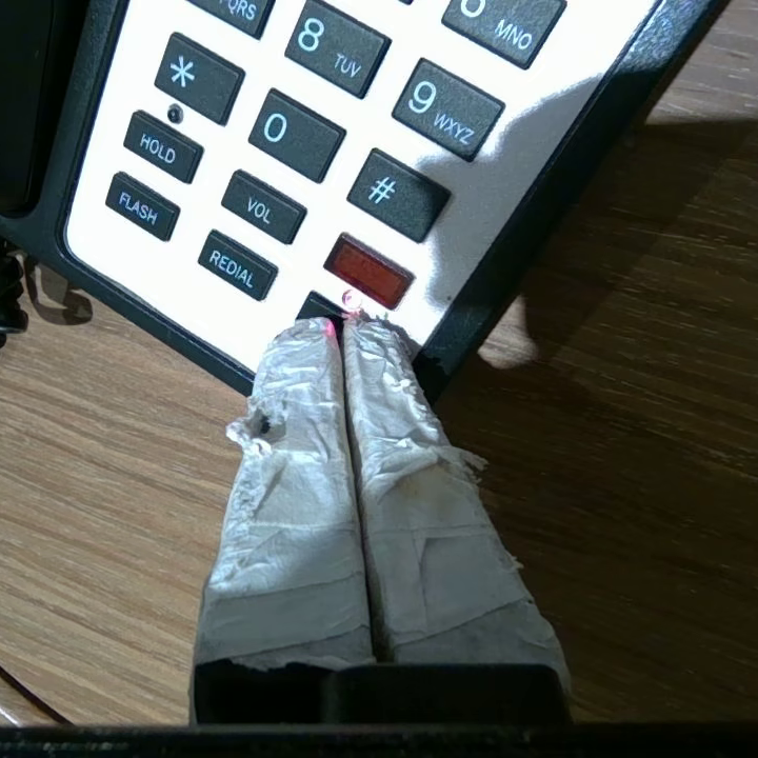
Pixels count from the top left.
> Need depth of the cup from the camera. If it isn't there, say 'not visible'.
not visible
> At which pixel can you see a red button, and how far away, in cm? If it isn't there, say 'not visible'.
(370, 273), 11.3 cm
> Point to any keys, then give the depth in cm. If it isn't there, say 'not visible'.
(292, 138), 10.8 cm
